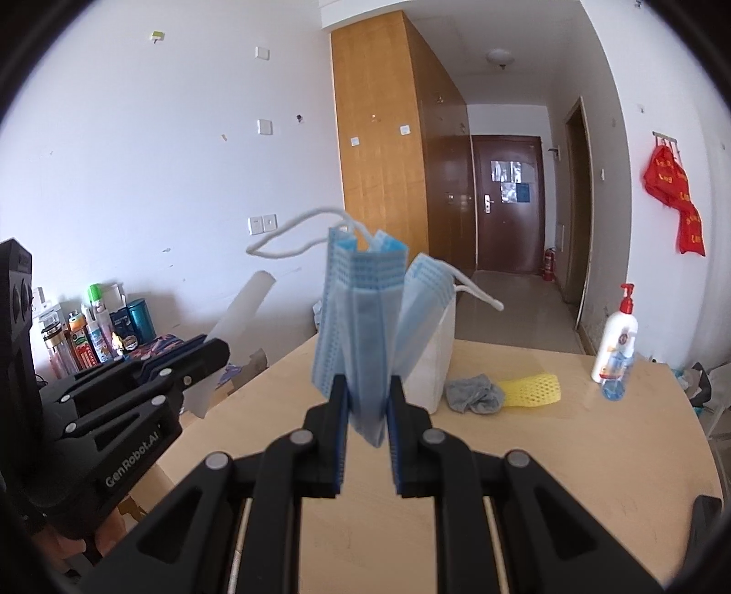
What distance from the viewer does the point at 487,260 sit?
3801mm

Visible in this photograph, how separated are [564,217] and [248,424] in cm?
355.4

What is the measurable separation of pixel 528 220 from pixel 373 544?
4.105 meters

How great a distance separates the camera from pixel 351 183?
5.763 feet

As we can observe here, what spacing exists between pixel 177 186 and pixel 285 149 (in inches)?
26.54

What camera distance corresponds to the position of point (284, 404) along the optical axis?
46.4 centimetres

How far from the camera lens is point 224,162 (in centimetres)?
99.8

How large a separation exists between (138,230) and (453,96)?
121.51 inches

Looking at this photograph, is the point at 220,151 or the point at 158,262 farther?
the point at 220,151

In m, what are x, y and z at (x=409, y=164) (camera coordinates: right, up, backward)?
(0.259, 0.897, -1.534)

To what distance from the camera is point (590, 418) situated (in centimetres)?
31.8

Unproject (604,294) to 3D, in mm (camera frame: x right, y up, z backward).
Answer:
(1616, 108, -1387)

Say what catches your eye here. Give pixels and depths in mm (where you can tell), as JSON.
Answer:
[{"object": "yellow foam net", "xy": [530, 389]}, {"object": "folded blue face mask", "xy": [361, 315], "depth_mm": 85}, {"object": "pump bottle", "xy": [615, 338]}]

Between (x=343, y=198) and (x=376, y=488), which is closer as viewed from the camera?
(x=376, y=488)

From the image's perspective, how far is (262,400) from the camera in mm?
473

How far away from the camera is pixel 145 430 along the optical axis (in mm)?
74

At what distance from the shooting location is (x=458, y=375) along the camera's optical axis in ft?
1.625

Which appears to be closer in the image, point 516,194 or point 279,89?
point 279,89
